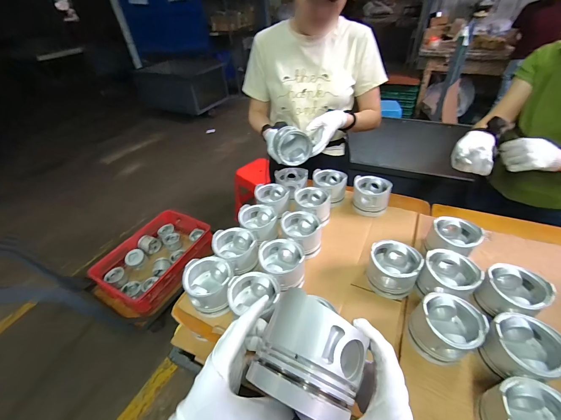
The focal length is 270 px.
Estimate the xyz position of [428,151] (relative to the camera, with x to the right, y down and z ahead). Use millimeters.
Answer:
(973, -387, 1763)

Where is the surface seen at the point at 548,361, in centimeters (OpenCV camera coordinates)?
(45.3, 25.5, 45.3)

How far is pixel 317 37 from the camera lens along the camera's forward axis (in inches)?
33.77

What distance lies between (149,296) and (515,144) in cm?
160.0

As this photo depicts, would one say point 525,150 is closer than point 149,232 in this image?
Yes

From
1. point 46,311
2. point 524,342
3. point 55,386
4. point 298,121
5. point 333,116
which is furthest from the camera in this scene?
point 46,311

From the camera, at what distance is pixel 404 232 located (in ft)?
2.449

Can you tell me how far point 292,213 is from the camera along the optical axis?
2.352 ft

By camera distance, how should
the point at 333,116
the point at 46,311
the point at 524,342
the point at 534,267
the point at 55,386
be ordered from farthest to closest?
the point at 46,311 > the point at 55,386 > the point at 333,116 > the point at 534,267 > the point at 524,342

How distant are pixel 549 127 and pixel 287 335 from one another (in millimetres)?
1034

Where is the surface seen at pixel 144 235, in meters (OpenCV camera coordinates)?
(-0.861, 0.164, 1.696)

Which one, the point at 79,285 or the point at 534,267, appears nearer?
the point at 534,267

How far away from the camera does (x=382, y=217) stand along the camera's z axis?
0.805 metres

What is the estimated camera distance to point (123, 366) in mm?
1398

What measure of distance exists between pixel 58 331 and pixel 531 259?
2092mm

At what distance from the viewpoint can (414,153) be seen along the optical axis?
1.835 m

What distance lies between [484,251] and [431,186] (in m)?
0.717

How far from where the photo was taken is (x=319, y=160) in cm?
103.5

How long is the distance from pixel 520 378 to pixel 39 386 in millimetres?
1959

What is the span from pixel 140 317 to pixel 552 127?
1839 millimetres

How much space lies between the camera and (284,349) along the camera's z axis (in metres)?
0.263

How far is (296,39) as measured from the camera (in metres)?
0.878

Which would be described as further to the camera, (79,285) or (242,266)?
(79,285)
